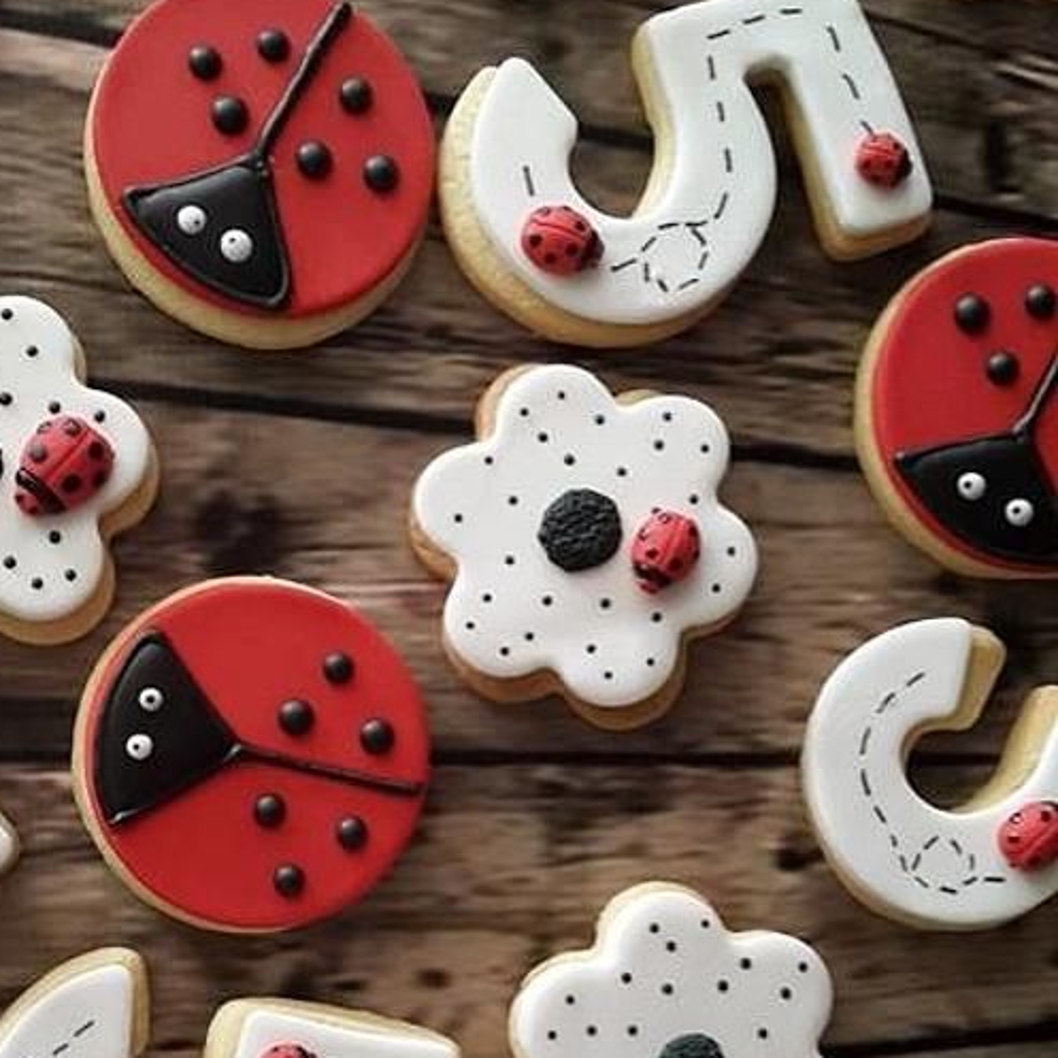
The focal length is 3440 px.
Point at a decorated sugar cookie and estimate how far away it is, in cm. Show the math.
Pixel: (692, 162)
Opposite edges: (456, 250), (897, 86)
Apparent size = sqrt((897 - 456)**2 + (250 - 86)**2) = 471 px
True size ~ 8.5 cm
Depth = focal length * true size / apparent size = 3440 * 8.5 / 471 = 62.1 cm
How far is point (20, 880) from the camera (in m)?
0.60
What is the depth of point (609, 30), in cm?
63.3
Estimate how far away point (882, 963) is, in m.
0.63
